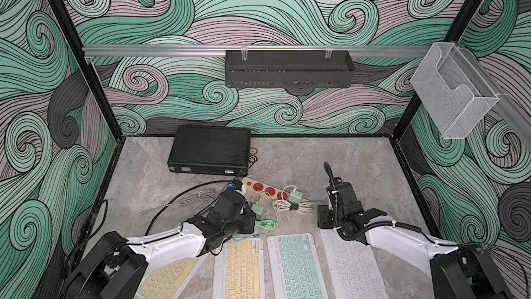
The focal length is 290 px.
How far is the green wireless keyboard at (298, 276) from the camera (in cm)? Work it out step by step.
Edges: (274, 279), (323, 272)
True size ≈ 14.8 cm
Size in the image = √((323 - 274)² + (279 - 272)²) = 49 px
Distance = focal length × true size / size in the image = 290 × 14.8 / 49 = 87.6 cm
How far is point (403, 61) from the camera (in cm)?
101.9
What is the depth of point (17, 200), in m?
0.731
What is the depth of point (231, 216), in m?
0.703
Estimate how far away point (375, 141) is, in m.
1.218
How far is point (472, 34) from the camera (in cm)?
87.2
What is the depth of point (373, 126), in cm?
125.1
